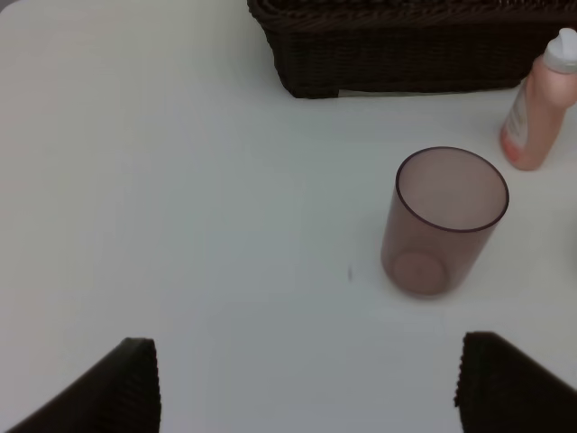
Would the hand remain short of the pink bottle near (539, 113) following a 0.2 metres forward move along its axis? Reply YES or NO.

YES

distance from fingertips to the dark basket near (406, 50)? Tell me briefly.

0.409 metres.

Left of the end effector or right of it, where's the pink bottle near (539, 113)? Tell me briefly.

The pink bottle near (539, 113)? right.

